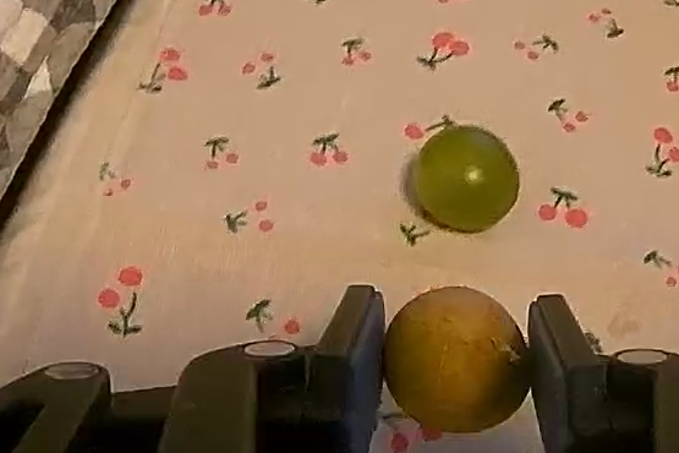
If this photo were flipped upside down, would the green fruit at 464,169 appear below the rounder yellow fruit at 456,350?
yes

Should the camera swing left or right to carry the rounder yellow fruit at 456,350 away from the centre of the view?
left

